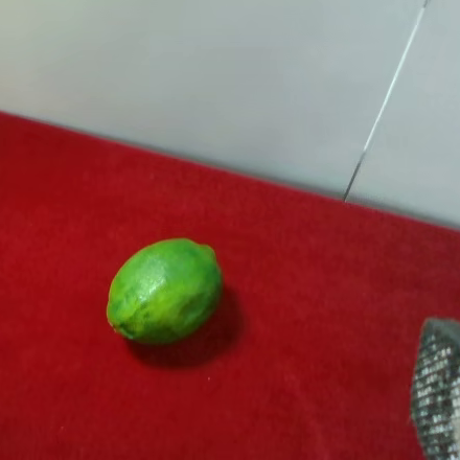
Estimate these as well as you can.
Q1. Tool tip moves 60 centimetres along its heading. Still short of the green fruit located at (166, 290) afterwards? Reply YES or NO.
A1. NO

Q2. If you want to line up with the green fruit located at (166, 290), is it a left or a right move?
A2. right

